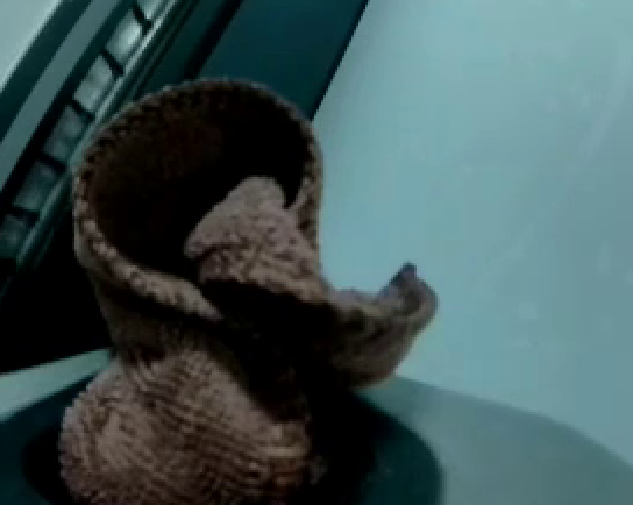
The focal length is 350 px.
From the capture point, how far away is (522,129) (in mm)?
106

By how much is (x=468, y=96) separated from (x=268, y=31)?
7.3 centimetres

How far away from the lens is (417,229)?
113 mm

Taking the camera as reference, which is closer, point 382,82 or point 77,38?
point 77,38

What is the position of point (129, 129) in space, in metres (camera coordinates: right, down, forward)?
(-0.036, -0.023, 0.058)

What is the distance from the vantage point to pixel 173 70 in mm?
82

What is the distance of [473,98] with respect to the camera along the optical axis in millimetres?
115

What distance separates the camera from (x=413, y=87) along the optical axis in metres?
0.13

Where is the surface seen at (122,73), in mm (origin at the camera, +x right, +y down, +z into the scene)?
(-47, -44, 70)

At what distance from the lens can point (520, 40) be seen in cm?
11.2

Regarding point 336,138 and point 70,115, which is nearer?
point 70,115

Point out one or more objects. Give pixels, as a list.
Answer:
- bunched brown cloth (196, 315)

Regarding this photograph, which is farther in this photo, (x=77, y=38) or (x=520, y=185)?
(x=520, y=185)

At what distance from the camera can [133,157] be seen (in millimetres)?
63

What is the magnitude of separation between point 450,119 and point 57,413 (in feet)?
0.46

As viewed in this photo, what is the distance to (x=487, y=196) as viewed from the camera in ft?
0.35

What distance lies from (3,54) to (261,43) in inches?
4.64

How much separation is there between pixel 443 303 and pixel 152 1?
4.55 inches
